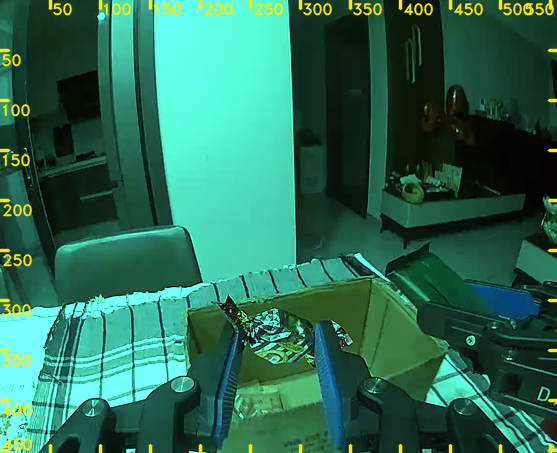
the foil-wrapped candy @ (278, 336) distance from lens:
0.11m
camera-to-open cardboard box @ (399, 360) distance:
0.31m
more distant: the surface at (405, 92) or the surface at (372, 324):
The surface at (405, 92)
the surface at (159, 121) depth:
1.17m
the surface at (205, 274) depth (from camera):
1.49m
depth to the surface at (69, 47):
2.33m
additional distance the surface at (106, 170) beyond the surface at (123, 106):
1.60m
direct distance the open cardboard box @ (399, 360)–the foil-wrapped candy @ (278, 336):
0.27m
